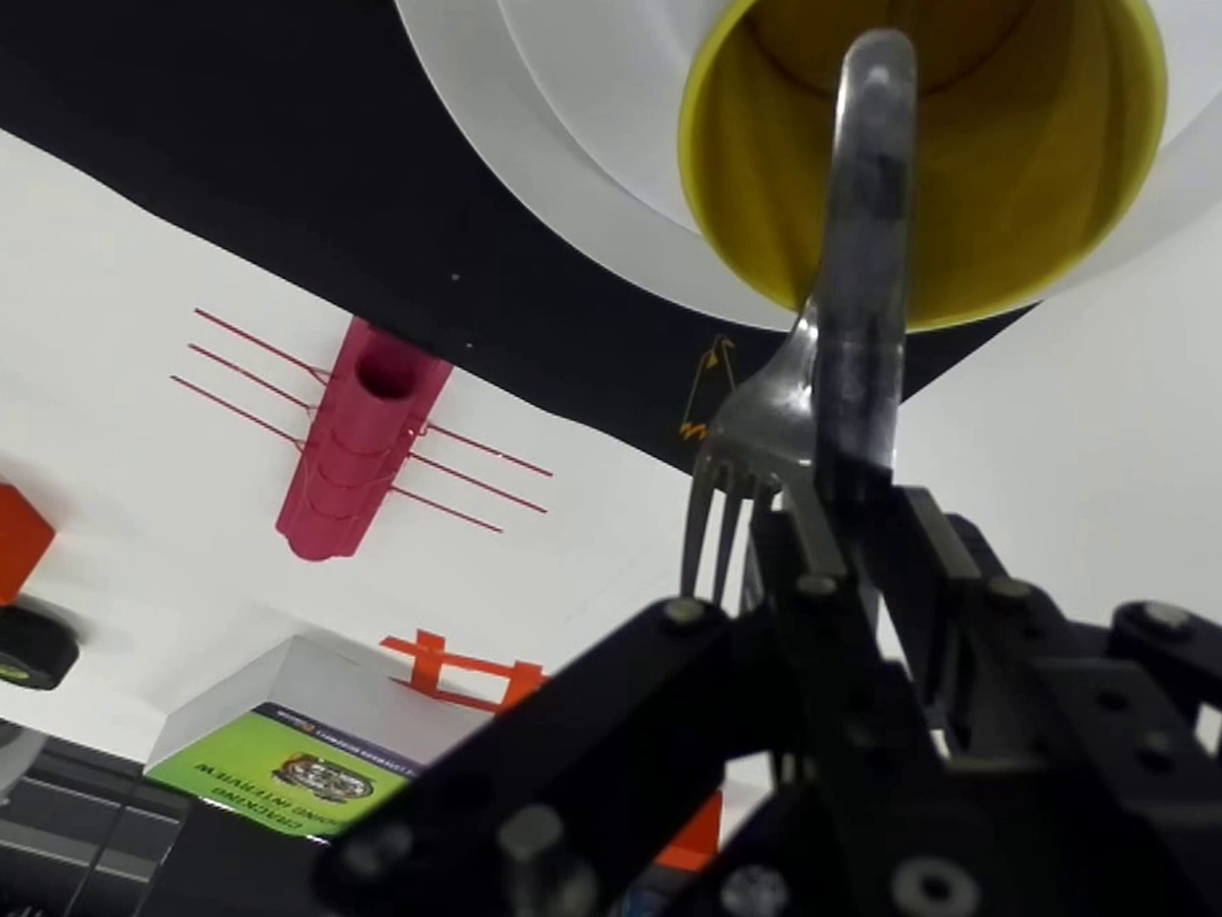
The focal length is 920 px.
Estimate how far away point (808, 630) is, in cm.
11.4
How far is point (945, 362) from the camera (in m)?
0.35
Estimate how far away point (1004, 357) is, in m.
0.34
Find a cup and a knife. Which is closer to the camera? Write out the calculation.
Cup: at (1021, 181), depth ≈ 19.7 cm
Knife: at (871, 223), depth ≈ 15.6 cm
Compare the depths: 15.6 < 19.7
Answer: knife
